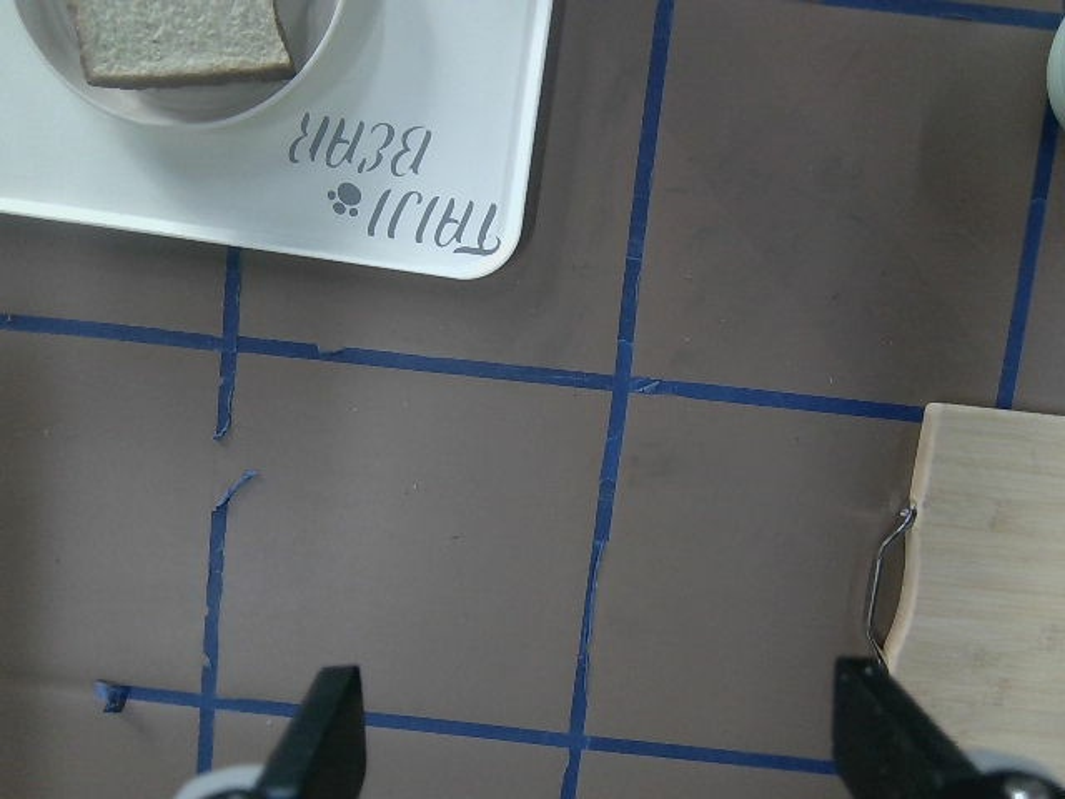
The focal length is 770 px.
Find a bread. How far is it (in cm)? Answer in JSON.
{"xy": [138, 42], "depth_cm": 42.4}
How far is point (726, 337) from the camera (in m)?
0.474
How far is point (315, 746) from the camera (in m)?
0.117
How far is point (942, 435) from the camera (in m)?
0.466
